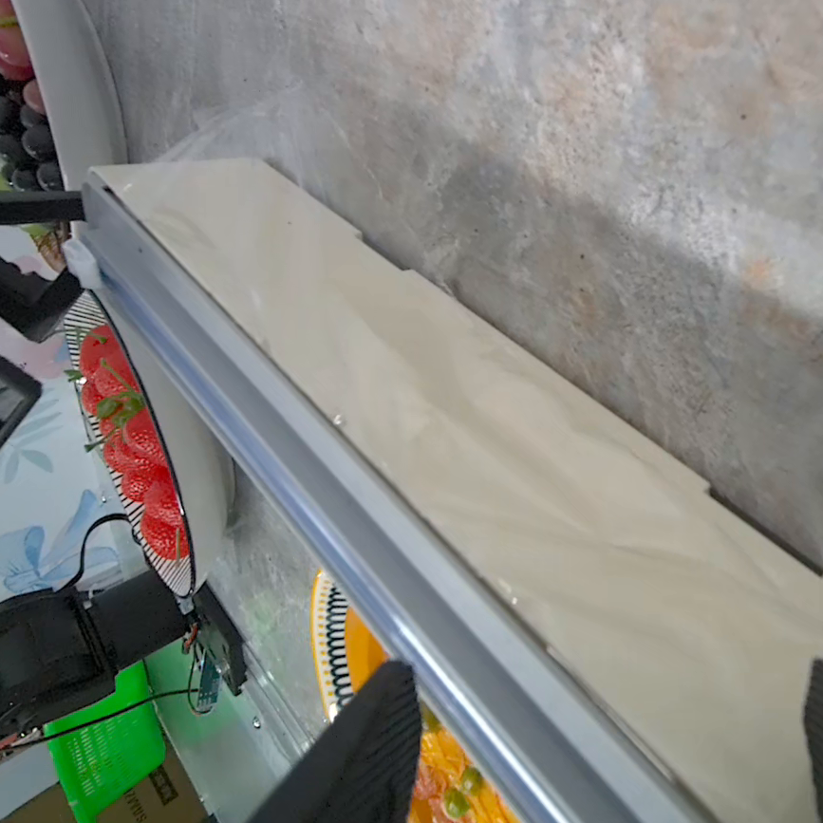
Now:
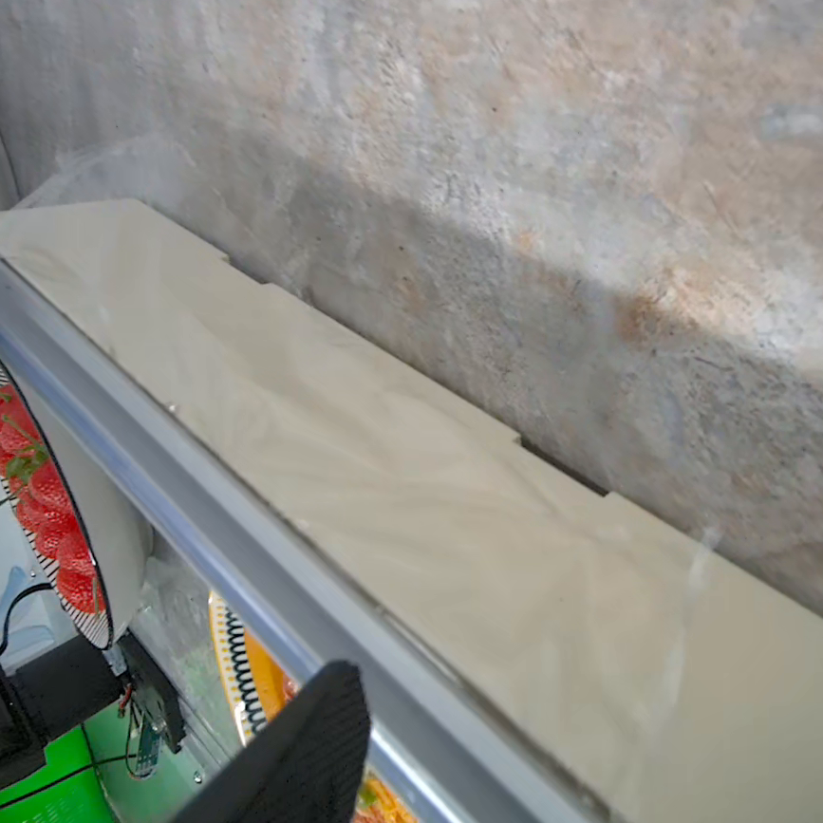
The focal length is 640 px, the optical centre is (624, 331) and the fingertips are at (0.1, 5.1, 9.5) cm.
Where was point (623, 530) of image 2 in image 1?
out of view
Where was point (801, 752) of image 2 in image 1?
out of view
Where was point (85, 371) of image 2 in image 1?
[232, 358]
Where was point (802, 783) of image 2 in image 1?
out of view
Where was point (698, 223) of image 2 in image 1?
out of view
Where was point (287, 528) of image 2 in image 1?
[479, 584]
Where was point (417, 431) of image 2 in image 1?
[621, 485]
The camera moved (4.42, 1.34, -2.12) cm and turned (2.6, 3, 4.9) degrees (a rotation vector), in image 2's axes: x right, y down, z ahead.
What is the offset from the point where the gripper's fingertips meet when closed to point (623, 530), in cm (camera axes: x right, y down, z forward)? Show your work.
In image 1: out of view, so can't triangulate
Depth by eye ≈ 15.0 cm
Right of the camera ≈ 0.0 cm
Down from the camera ≈ 4.3 cm
Offset = (right, down, depth) − fingertips = (0.0, 4.3, 15.0) − (0.1, 5.1, 9.5) = (-0.1, -0.8, 5.5) cm
Between the fingers? no
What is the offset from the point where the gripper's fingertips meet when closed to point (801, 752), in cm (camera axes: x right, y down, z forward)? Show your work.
In image 1: out of view, so can't triangulate
Depth by eye ≈ 11.2 cm
Right of the camera ≈ 3.1 cm
Down from the camera ≈ 6.9 cm
Offset = (right, down, depth) − fingertips = (3.1, 6.9, 11.2) − (0.1, 5.1, 9.5) = (3.0, 1.8, 1.7) cm
Between the fingers? no
